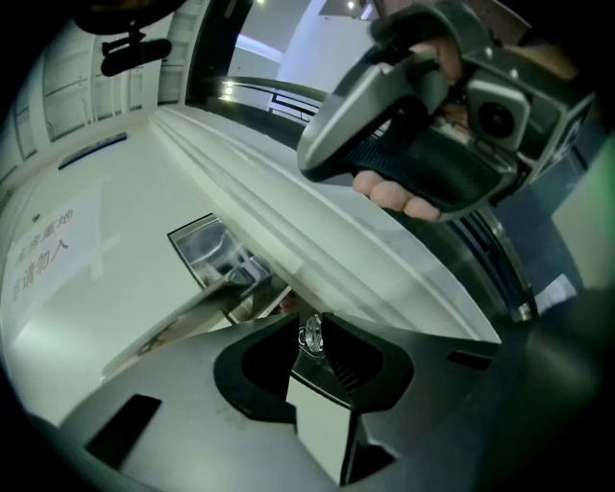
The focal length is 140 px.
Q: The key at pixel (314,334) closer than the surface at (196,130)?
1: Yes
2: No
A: 1
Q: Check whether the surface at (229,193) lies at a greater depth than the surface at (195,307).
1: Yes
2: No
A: 1
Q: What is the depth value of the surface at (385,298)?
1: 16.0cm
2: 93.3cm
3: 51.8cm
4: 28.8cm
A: 1
